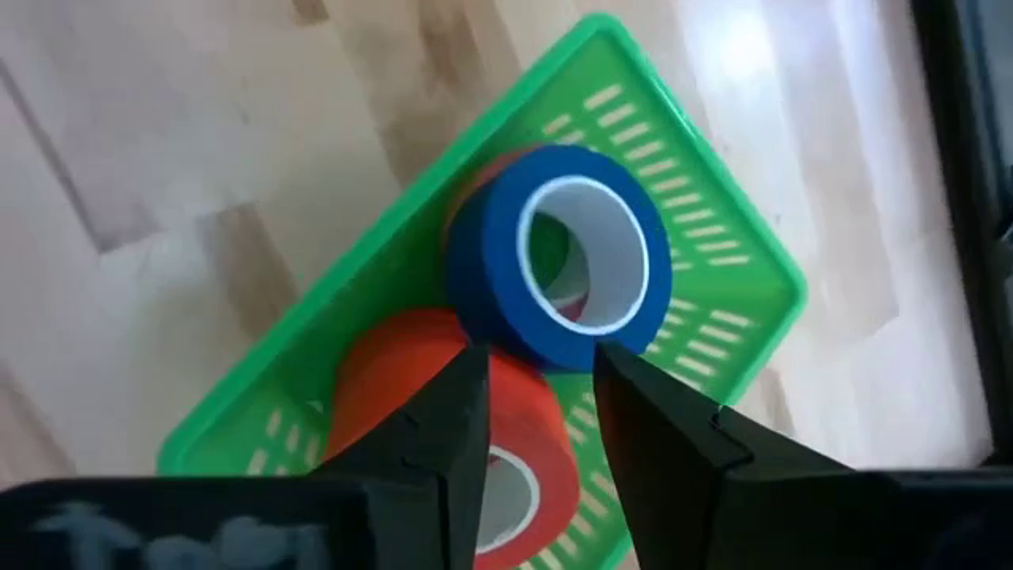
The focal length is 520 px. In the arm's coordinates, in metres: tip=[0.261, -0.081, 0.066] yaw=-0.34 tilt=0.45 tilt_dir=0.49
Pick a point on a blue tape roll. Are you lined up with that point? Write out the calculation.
Blue tape roll: at (486, 258)
Going straight down, the gripper lands at: (513, 352)
Error right in the image ≈ -0.006 m
Error up in the image ≈ 0.024 m
Image right, in the arm's axes = (cos(yaw), sin(yaw)) = (cos(-0.34), sin(-0.34)) = (0.943, -0.333)
Image up, in the arm's axes = (-sin(yaw), cos(yaw)) = (0.333, 0.943)
Move = error right × image right + error up × image up = -0.006 × (0.943, -0.333) + 0.024 × (0.333, 0.943) = (0.002, 0.025) m
New position = tip + move = (0.261, -0.081) + (0.002, 0.025) = (0.263, -0.056) m
Length of the move = √(0.002² + 0.025²) = 0.025 m
Lined up (within 0.02 m)? 0.025 ≥ 0.02, so no
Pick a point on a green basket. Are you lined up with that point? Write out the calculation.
Green basket: at (725, 277)
Going straight down, the gripper lands at: (513, 352)
Error right in the image ≈ 0.101 m
Error up in the image ≈ 0.019 m
Image right, in the arm's axes = (cos(yaw), sin(yaw)) = (cos(-0.34), sin(-0.34)) = (0.943, -0.333)
Image up, in the arm's axes = (-sin(yaw), cos(yaw)) = (0.333, 0.943)
Move = error right × image right + error up × image up = 0.101 × (0.943, -0.333) + 0.019 × (0.333, 0.943) = (0.102, -0.016) m
New position = tip + move = (0.261, -0.081) + (0.102, -0.016) = (0.363, -0.097) m
Length of the move = √(0.102² + (-0.016)²) = 0.103 m
Lined up (within 0.02 m)? 0.103 ≥ 0.02, so no
